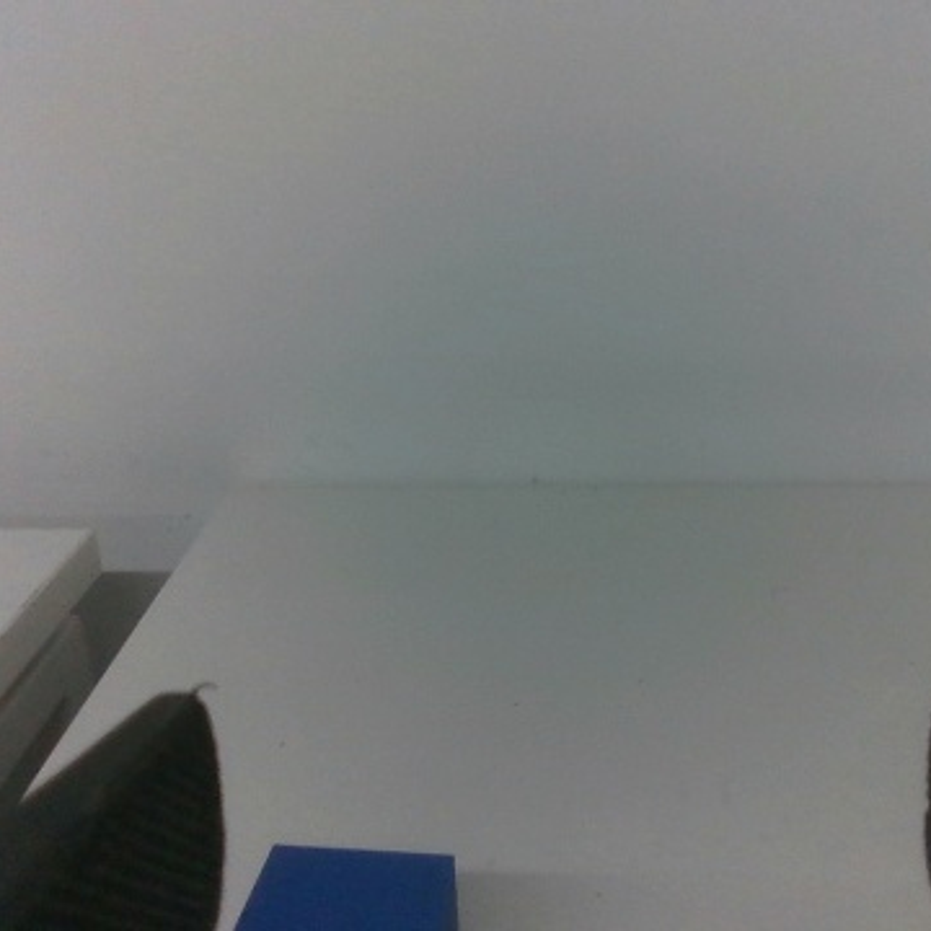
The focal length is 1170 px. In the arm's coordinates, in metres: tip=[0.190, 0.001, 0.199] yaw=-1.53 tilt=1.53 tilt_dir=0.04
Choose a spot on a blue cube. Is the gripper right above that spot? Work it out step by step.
Blue cube: at (347, 888)
Going straight down, the gripper lands: below the picture
Offset right in the picture ≈ -0.053 m
Offset up in the picture ≈ 0.136 m
Picture right, in the arm's axes = (cos(yaw), sin(yaw)) = (cos(-1.53), sin(-1.53)) = (0.041, -0.999)
Picture up, in the arm's axes = (-sin(yaw), cos(yaw)) = (0.999, 0.041)
Move = offset right · picture right + offset up · picture up = -0.053 · (0.041, -0.999) + 0.136 · (0.999, 0.041) = (0.134, 0.059) m
New position = tip + move = (0.190, 0.001) + (0.134, 0.059) = (0.324, 0.060) m
Length of the move = √(0.134² + 0.059²) = 0.146 m
Lined up (within 0.02 m)? 0.146 ≥ 0.02, so no
